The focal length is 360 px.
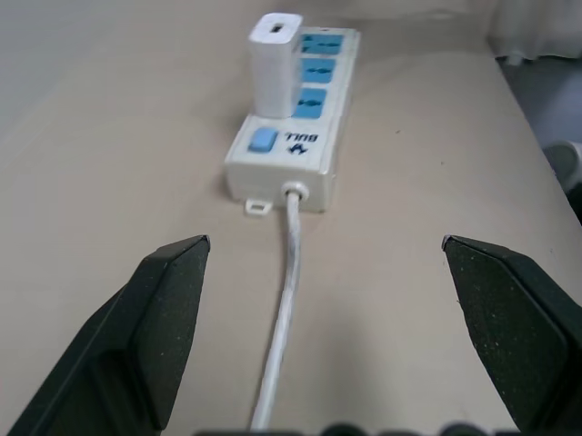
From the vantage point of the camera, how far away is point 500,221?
19.1 cm

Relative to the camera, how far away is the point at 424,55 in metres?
0.301

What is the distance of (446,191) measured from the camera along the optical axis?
0.205 m

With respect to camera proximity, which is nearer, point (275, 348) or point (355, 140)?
point (275, 348)

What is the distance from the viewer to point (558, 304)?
65 mm

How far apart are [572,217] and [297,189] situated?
148mm

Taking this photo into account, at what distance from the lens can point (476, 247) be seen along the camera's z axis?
8.8 centimetres

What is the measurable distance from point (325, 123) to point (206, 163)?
0.266 ft

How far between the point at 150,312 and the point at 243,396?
93 mm

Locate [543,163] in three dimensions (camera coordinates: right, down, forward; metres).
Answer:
(0.153, -0.034, 0.216)

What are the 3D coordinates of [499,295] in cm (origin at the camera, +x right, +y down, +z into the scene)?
(4.5, 1.7, 7.7)

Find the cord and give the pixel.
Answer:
(284, 318)

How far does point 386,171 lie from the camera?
218mm

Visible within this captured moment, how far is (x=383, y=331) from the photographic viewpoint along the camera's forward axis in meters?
0.155

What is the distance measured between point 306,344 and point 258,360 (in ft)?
0.070

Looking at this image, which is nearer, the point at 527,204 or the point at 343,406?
the point at 343,406

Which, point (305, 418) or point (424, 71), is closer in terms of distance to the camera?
point (305, 418)

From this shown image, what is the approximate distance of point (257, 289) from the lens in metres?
0.172
